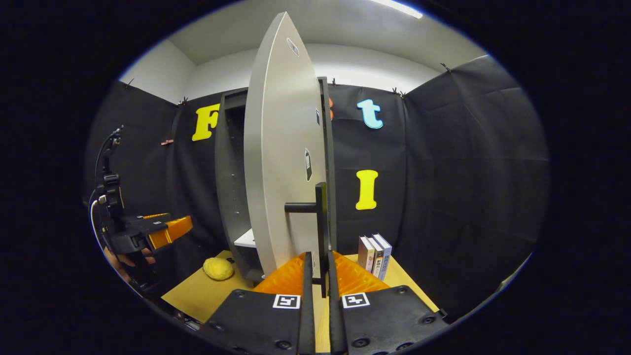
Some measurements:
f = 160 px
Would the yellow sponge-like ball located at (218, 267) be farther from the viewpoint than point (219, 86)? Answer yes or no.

no

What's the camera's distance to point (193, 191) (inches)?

approximately 18.3 inches

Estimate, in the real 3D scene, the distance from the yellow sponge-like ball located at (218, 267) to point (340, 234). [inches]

approximately 15.7 inches

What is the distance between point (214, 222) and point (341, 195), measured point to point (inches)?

approximately 18.7 inches

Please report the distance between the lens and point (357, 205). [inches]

approximately 20.1 inches

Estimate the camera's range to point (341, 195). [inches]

approximately 20.0 inches

